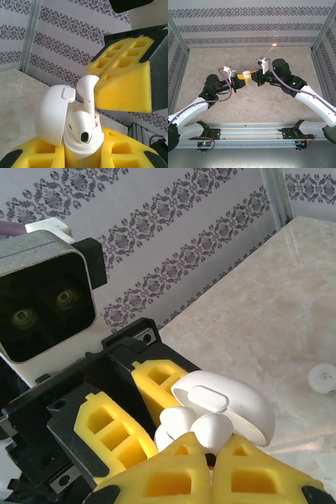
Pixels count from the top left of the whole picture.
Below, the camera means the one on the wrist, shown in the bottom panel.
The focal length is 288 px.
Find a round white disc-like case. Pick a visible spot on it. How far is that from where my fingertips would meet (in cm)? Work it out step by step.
Where the fingertips would meet: at (212, 454), depth: about 9.3 cm
Round white disc-like case: at (325, 379), depth: about 42.7 cm
Forward = object depth - fingertip depth = 42.7 - 9.3 = 33.4 cm
Right of the fingertips: about 17.2 cm
Down from the fingertips: about 1.5 cm
Distance = sqrt(forward^2 + right^2 + down^2) = sqrt(33.4^2 + 17.2^2 + 1.5^2) = 37.6 cm
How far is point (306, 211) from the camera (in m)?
0.760
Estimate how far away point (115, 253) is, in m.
0.644
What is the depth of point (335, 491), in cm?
35.1
